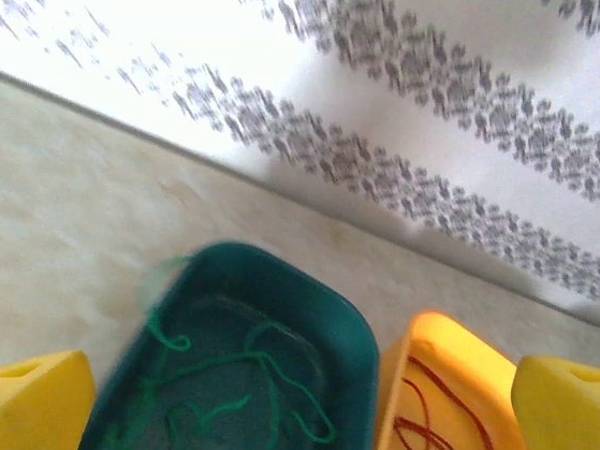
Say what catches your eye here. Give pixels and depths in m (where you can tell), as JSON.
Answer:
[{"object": "teal tray", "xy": [322, 295], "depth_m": 0.347}, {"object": "green cable", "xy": [238, 404]}]

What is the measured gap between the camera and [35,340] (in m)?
0.279

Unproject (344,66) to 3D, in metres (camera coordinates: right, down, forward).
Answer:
(0.044, -0.159, 0.420)

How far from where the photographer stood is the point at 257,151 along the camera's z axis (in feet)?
1.604

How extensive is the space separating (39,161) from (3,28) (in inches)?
5.61

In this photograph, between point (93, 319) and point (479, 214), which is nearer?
point (93, 319)

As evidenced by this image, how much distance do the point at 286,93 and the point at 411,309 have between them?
0.280 meters

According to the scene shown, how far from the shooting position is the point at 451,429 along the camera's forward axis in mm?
396

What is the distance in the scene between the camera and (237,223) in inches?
17.44

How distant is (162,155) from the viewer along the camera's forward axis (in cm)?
45.5

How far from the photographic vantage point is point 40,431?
77mm

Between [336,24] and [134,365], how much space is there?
335 mm

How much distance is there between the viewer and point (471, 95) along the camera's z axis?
439 millimetres

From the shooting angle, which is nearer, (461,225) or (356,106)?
(356,106)

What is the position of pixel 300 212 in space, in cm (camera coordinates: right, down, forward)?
(0.0, -1.5, 50.6)

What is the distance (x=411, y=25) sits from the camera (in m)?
0.393

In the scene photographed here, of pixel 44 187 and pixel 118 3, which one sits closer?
pixel 44 187

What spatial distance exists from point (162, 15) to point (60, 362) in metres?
0.386
